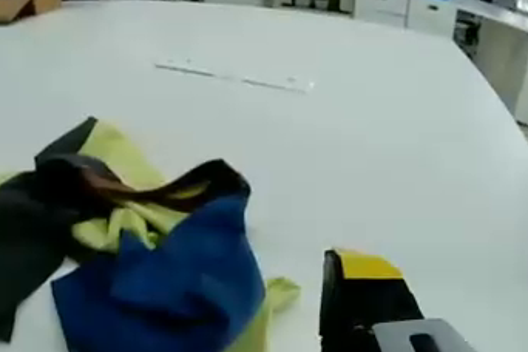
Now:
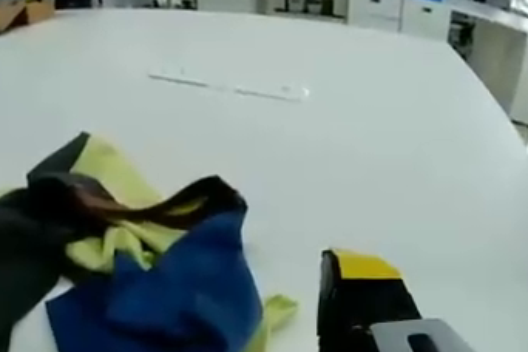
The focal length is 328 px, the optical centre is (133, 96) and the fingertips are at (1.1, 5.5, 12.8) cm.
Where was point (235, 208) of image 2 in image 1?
[239, 191]
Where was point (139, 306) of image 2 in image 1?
[144, 285]
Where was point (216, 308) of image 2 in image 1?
[220, 288]
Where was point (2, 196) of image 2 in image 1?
[10, 179]
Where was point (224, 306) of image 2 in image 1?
[227, 286]
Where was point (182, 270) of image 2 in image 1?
[187, 251]
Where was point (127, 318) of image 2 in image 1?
[131, 297]
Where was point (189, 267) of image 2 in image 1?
[193, 248]
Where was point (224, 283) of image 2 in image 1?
[228, 264]
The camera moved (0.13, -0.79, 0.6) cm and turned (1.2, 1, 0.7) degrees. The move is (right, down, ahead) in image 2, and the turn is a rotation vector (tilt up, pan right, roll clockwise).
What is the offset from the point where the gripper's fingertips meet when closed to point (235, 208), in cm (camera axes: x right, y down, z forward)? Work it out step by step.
Same point in image 1: (239, 191)
Lens distortion: too large to triangulate
Depth ~ 24.2 cm
Right of the camera ~ 8.2 cm
Down from the camera ~ 9.0 cm
From the fingertips = (right, down, depth) - fingertips = (8.2, 9.0, 24.2) - (1.1, 5.5, 12.8) = (7.1, 3.5, 11.4) cm
Between the fingers? no
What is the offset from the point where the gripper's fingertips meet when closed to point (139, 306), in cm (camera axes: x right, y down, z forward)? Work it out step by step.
Same point in image 1: (144, 285)
Lens distortion: too large to triangulate
Depth ~ 16.8 cm
Right of the camera ~ 0.4 cm
Down from the camera ~ 12.6 cm
From the fingertips = (right, down, depth) - fingertips = (0.4, 12.6, 16.8) - (1.1, 5.5, 12.8) = (-0.7, 7.1, 4.0) cm
Between the fingers? no
